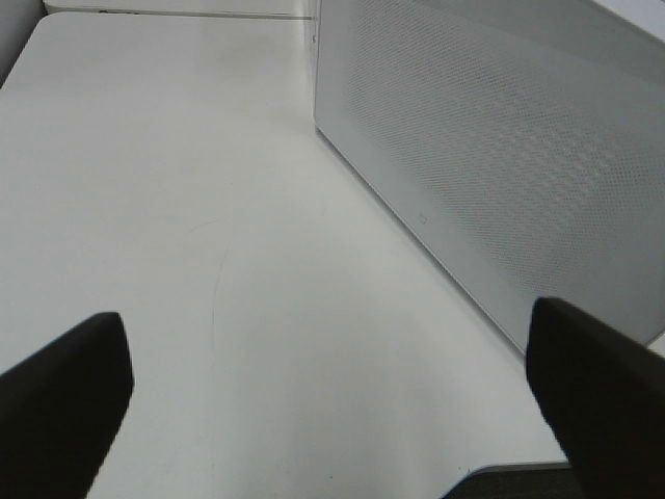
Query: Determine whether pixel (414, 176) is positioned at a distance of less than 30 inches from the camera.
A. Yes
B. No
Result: A. Yes
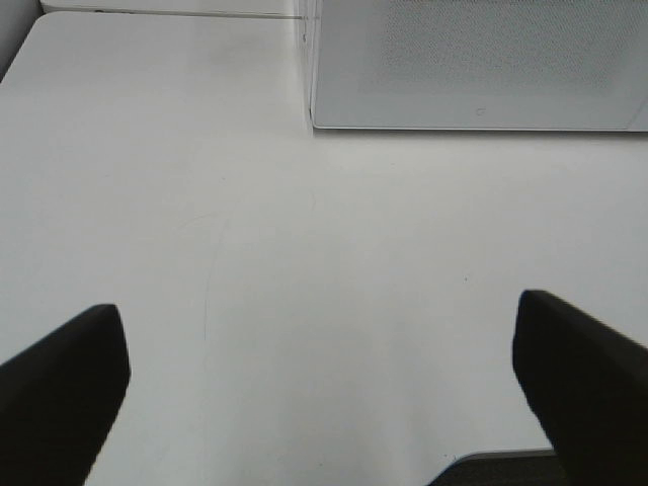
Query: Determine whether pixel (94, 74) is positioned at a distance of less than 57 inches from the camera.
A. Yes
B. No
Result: A. Yes
